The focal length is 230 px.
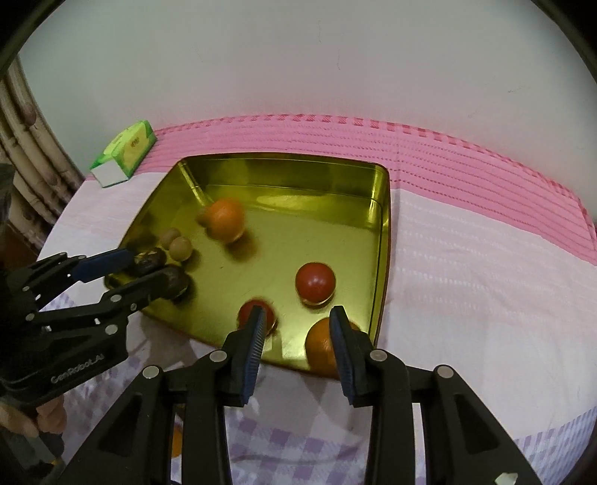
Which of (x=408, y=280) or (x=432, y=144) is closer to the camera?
(x=408, y=280)

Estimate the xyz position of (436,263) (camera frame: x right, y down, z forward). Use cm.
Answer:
(12.8, 0.9, 18.5)

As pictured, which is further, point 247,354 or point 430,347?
point 430,347

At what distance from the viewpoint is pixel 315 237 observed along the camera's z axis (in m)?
0.21

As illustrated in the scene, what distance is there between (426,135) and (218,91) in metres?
0.37

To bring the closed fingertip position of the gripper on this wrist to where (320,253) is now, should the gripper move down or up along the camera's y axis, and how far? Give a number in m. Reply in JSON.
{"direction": "up", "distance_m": 0.037}

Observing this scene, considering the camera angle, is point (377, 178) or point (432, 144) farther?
point (432, 144)

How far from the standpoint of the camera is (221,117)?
377 millimetres

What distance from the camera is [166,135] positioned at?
39.0 centimetres

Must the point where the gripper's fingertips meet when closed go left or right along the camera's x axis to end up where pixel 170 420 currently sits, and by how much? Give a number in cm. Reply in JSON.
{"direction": "left", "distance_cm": 4.4}

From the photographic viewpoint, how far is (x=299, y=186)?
24.2cm

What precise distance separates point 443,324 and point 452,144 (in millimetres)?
277

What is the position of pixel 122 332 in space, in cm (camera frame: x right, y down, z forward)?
(-8.8, 4.0, 8.6)

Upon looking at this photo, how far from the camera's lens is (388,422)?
47mm

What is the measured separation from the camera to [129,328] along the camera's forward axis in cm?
18.6

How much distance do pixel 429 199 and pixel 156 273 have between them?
27.1 cm

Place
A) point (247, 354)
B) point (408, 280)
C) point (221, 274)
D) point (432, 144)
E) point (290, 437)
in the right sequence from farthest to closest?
point (432, 144) → point (221, 274) → point (408, 280) → point (290, 437) → point (247, 354)

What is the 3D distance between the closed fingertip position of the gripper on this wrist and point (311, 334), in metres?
0.02

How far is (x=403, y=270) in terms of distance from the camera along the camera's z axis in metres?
0.19

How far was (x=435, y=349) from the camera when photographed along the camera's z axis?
14.8 cm

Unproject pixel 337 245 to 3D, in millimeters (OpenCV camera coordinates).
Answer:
(36, -8, 207)

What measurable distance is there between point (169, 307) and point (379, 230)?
215 millimetres

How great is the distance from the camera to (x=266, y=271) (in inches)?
7.99

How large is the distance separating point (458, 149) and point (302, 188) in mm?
254

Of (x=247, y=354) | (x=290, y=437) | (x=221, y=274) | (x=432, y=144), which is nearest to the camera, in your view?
(x=247, y=354)

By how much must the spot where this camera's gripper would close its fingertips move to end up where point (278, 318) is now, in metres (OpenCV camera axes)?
(-0.016, 0.015, 0.051)

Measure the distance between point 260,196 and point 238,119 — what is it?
0.731ft
